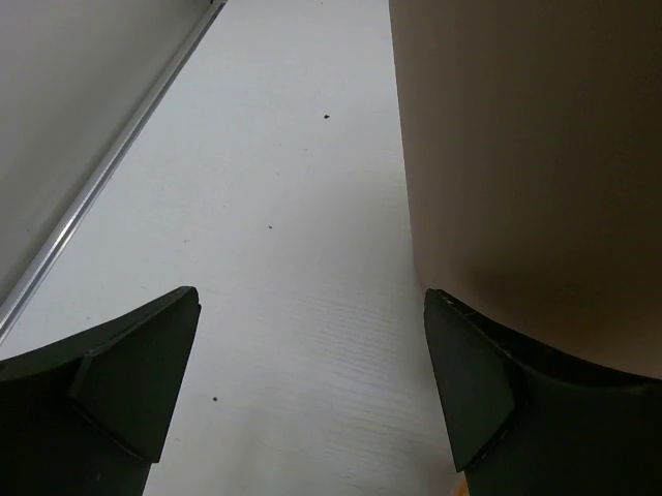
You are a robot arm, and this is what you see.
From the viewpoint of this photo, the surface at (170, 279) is 10.3 inches away.
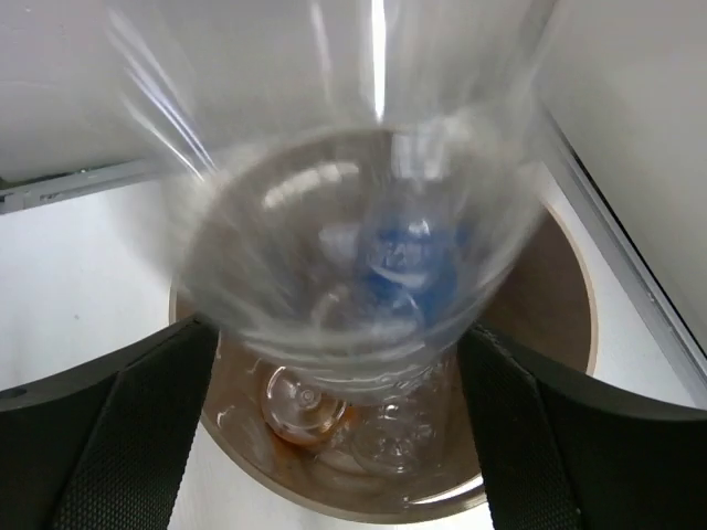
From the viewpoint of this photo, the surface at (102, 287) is 18.1 inches away.
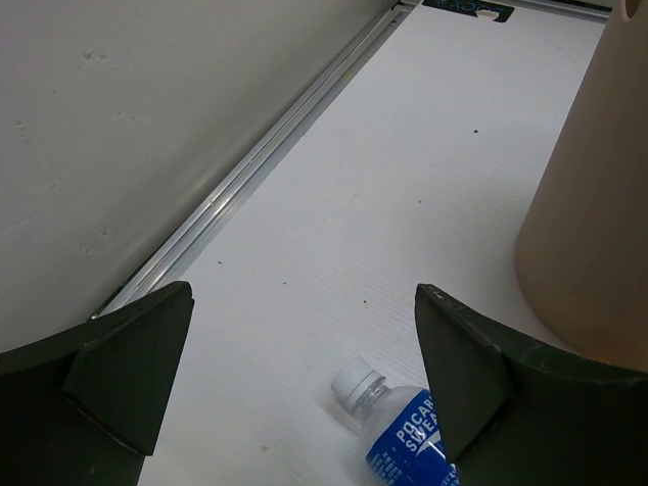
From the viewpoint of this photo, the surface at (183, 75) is 14.3 inches away.
